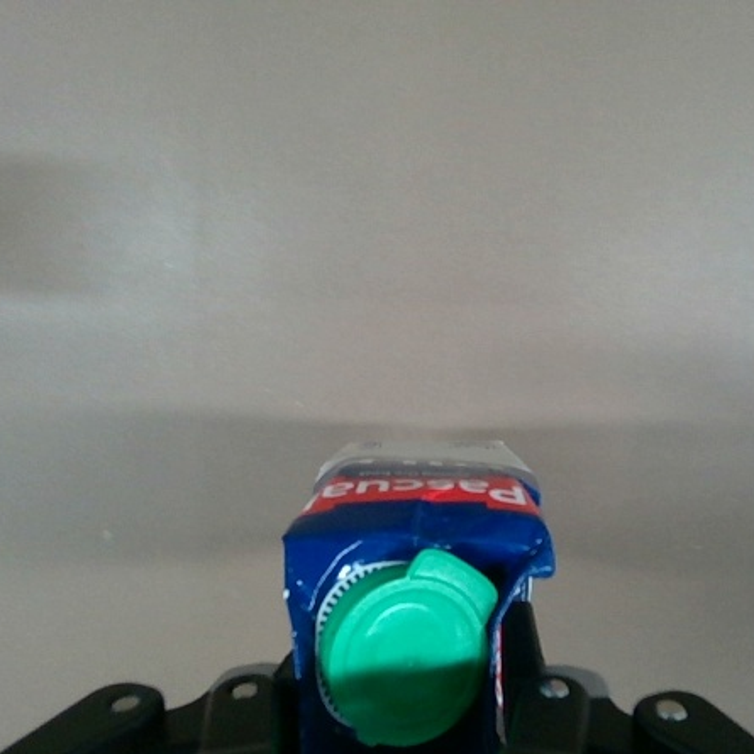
Q: How wide does the hand have to open to take the green cap? I need it in cm. No need to be exact.
A: Best guess: 3 cm.
Q: I want to know how far the green cap is from the camera. I need it in cm. No need to be exact.
A: The green cap sits about 12 cm away.
